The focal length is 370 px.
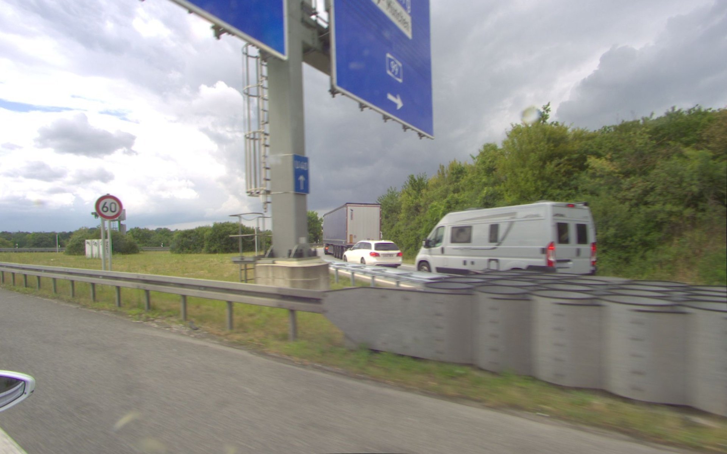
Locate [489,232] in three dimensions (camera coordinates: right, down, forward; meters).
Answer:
(3.71, -0.03, 11.03)

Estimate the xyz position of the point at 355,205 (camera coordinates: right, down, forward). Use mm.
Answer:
(-622, -1937, 26337)

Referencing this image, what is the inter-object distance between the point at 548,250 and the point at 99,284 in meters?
11.9

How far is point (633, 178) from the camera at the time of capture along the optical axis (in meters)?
17.5

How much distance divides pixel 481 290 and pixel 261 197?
259 inches

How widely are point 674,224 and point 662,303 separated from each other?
17.3 metres

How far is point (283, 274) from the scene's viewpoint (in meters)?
8.56

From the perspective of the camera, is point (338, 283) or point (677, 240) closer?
point (338, 283)

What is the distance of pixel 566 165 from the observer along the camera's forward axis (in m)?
22.3

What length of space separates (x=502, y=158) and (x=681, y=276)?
41.3ft

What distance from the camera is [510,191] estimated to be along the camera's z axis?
21973 mm

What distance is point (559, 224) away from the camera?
947 centimetres

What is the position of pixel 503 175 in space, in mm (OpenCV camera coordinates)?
(8773, -3533, 23467)

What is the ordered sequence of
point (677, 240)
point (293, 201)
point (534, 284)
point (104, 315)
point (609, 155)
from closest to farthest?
point (534, 284), point (104, 315), point (293, 201), point (677, 240), point (609, 155)

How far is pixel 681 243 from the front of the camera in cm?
1521

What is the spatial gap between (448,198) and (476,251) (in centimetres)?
2115

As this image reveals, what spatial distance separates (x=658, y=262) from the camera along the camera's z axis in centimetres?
1471

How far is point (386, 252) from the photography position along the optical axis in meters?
18.1

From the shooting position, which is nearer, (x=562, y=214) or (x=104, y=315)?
(x=104, y=315)

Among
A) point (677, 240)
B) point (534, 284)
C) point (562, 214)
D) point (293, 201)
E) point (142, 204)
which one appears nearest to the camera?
point (534, 284)

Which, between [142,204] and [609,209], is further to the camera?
[609,209]

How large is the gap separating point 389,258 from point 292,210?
9780 mm

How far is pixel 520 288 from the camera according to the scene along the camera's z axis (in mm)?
4275
